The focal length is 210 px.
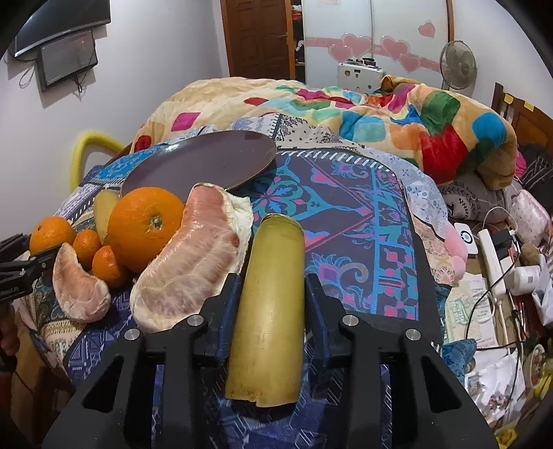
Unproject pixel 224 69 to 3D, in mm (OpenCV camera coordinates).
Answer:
(-587, -2066, 2155)

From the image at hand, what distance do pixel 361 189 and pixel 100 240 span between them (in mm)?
253

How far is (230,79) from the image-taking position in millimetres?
811

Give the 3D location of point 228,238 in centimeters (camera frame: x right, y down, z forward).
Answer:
(-2.7, 0.6, 13.6)

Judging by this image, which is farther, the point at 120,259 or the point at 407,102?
the point at 407,102

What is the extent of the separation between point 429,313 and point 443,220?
38.2 centimetres

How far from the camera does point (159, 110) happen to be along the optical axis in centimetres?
63.7

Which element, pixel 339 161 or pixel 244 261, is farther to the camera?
pixel 339 161

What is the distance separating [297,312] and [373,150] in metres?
0.43

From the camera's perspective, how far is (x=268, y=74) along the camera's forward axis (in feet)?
6.87

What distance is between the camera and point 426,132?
0.40 meters

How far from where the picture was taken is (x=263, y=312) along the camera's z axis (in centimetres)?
9.0

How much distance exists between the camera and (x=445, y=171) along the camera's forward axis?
14.04 inches

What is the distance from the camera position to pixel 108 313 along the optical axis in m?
0.12

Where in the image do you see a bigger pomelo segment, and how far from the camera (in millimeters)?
(187,263), 117 millimeters

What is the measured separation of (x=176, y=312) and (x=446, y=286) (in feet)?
1.25

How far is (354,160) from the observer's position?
23.3 centimetres

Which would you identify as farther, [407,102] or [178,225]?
[407,102]
